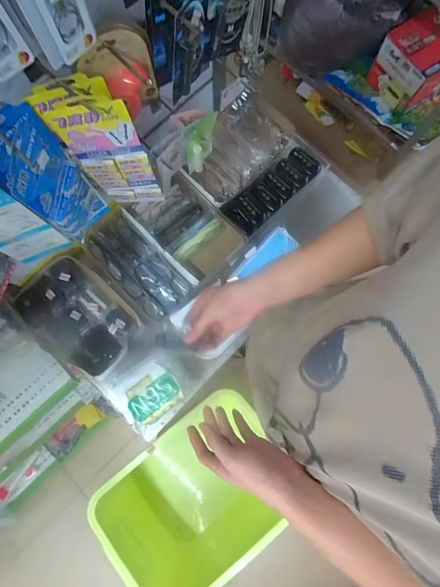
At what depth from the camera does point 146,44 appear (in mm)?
438

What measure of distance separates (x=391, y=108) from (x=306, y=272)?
1456 millimetres

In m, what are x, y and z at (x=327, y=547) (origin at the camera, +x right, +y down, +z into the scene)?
(0.115, 0.271, 0.345)

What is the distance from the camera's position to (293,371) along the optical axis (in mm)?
432

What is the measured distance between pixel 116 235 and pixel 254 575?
4.903 ft

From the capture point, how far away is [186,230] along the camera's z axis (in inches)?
30.95

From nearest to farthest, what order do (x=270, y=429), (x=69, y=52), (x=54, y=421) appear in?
(x=69, y=52) < (x=270, y=429) < (x=54, y=421)

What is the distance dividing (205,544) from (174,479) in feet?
0.694

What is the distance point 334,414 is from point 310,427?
49mm

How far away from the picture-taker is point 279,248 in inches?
29.33

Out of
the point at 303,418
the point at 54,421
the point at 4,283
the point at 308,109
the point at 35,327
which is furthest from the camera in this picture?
the point at 308,109

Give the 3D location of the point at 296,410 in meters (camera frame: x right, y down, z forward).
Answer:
(0.095, 0.146, 0.402)

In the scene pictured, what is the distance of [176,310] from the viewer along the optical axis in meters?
0.753

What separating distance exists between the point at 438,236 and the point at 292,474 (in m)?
0.309

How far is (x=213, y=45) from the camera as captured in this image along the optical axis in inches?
20.08

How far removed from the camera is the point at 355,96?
4.957ft

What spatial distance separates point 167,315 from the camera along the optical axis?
75.5 cm

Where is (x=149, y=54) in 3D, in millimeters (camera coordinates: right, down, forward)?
(-99, -337, 456)

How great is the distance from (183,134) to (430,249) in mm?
498

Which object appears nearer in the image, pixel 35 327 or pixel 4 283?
pixel 4 283

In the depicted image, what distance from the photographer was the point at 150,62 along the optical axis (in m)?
0.469

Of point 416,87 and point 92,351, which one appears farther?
point 416,87

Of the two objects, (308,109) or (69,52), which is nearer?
(69,52)
